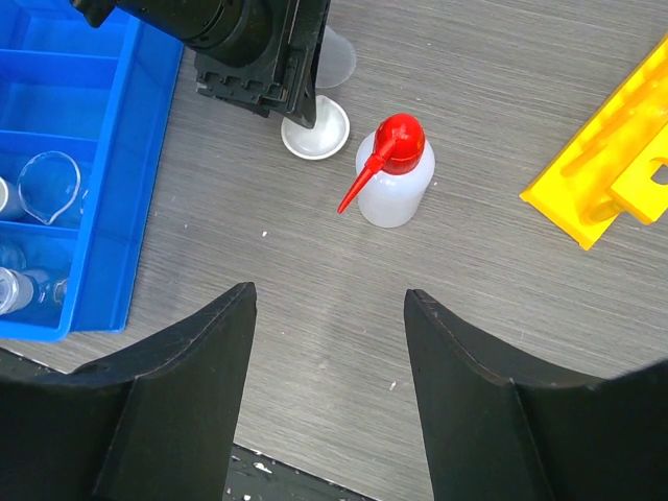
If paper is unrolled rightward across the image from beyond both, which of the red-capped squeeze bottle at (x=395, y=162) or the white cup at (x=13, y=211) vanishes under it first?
the white cup
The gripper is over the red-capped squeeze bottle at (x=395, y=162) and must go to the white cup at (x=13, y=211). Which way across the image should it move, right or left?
left
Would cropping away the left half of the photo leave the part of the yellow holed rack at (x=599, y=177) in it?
yes
